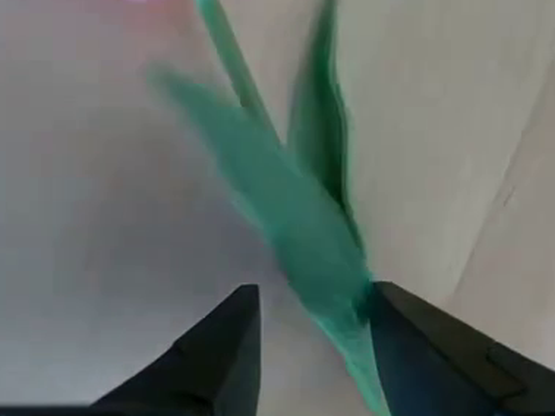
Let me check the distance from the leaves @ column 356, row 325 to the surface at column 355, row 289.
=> 0.009 meters
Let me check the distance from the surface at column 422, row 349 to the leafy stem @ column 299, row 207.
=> 0.047 meters
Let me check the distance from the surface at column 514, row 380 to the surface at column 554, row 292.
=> 0.090 meters
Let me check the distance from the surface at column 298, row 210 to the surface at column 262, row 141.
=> 0.018 meters
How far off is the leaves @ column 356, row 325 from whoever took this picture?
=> 0.118 meters
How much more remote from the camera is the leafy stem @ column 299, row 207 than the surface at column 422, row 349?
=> 0.035 meters
